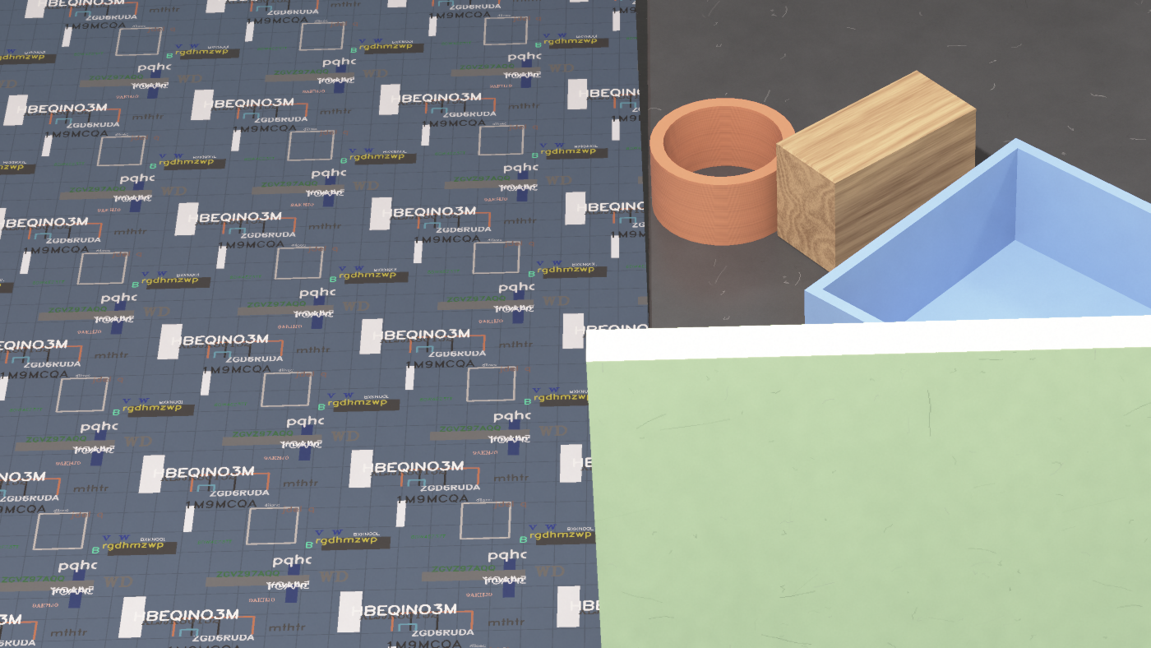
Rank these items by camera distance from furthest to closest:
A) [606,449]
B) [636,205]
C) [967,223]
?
[636,205] > [967,223] > [606,449]

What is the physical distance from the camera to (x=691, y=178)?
2.622 meters

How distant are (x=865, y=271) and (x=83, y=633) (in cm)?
99.6

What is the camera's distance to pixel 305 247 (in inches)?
144.25

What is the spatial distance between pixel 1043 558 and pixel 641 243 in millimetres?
1906

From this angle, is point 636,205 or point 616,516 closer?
point 616,516

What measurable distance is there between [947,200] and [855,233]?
0.079 meters

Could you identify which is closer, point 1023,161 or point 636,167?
point 1023,161

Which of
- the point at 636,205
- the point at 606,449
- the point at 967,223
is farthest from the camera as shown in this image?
the point at 636,205

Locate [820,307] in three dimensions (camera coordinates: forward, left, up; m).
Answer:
(2.484, -0.146, 0.010)

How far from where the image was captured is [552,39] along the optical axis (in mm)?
3897

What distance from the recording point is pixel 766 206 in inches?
103.80

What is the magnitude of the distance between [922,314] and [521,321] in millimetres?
1026

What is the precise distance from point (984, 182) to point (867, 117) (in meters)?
0.092

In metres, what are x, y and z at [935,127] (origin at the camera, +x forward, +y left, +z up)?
(2.608, -0.225, 0.123)

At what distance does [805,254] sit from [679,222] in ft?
0.272

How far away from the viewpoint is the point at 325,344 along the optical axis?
140.04 inches

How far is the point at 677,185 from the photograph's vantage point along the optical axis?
2.629 meters

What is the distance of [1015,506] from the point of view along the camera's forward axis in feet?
5.701

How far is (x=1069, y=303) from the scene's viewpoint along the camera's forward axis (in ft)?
8.465

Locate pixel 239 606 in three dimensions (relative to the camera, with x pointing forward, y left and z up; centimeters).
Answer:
(330.5, 26.6, -22.4)

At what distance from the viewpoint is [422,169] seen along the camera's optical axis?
3.746 m

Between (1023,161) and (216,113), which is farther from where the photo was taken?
(216,113)
